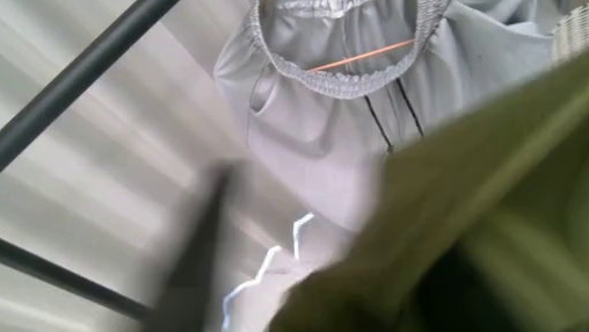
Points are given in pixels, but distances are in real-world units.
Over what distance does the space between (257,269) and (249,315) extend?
7.08 inches

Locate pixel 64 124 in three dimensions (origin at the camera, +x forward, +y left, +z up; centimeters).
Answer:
(90.8, 57.7, 10.4)

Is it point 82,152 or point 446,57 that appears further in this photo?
point 82,152

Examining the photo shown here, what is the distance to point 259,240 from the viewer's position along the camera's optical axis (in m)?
1.46

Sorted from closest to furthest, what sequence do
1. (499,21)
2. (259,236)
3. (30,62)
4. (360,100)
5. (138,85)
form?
(499,21), (360,100), (30,62), (138,85), (259,236)

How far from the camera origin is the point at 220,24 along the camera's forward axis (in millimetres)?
1005

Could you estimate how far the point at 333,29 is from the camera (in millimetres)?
480

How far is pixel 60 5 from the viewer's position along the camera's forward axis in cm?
80.5

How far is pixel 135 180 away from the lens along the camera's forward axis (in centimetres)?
107.9

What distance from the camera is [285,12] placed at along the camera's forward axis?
18.96 inches

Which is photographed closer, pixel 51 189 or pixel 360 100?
pixel 360 100

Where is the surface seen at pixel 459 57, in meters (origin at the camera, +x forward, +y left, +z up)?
(0.438, -0.188, 0.123)

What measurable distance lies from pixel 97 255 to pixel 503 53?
3.686ft

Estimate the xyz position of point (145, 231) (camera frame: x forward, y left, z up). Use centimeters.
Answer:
(116.6, 47.5, -21.0)

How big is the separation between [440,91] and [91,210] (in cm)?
97.5

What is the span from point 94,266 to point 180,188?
34.3 centimetres

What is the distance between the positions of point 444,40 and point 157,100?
31.73 inches

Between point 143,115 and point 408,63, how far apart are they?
0.80 m

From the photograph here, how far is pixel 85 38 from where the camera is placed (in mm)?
853

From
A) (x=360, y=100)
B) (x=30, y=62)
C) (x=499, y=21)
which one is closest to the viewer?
(x=499, y=21)

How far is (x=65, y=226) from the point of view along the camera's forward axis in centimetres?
100.5

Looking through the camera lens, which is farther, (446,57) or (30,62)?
(30,62)

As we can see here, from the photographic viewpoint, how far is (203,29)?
3.266ft
